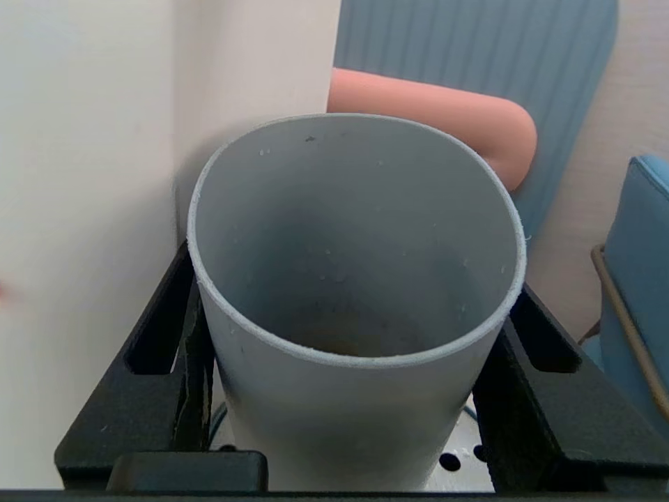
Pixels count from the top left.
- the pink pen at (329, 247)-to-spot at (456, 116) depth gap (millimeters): No pink pen visible
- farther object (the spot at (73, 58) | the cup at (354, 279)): cup at (354, 279)
